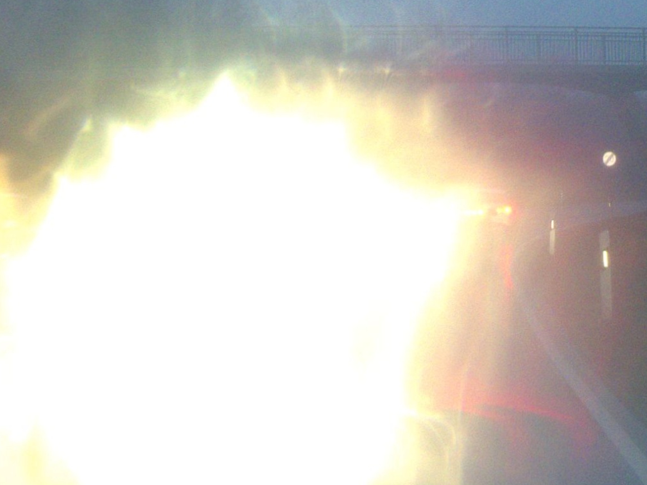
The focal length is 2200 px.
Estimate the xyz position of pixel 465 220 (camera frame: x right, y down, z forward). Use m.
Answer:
(2.41, -0.37, 37.38)

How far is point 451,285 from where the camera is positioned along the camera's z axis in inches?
1470

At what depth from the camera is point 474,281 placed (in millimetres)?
37364

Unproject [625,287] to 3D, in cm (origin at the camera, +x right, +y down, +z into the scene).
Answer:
(357, 53, 2590)

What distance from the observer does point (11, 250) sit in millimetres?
27767

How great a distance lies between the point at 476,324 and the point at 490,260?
113 cm

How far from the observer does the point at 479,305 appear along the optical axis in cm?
3733

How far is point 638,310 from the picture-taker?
25901 millimetres

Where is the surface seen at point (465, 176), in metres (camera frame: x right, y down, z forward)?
(2.42, -1.11, 37.43)

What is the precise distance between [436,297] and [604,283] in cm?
1184

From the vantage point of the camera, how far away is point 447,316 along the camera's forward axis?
37578 mm

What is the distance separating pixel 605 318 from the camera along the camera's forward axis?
25919 millimetres

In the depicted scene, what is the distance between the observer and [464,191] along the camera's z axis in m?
37.4

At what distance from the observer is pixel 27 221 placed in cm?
2778
